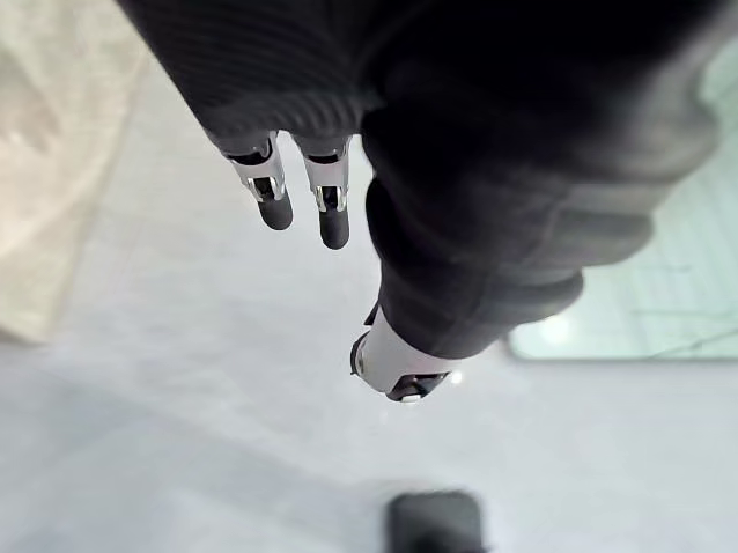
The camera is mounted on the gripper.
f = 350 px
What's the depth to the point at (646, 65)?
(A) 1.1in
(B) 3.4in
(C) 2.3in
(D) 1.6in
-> D
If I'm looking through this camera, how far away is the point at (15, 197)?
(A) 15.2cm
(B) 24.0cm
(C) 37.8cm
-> A
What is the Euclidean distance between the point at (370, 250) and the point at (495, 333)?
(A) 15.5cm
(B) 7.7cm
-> A
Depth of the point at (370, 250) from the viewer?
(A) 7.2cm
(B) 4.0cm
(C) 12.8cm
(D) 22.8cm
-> D
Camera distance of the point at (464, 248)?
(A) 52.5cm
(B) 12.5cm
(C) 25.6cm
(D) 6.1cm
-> D
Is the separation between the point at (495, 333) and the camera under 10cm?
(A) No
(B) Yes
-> B
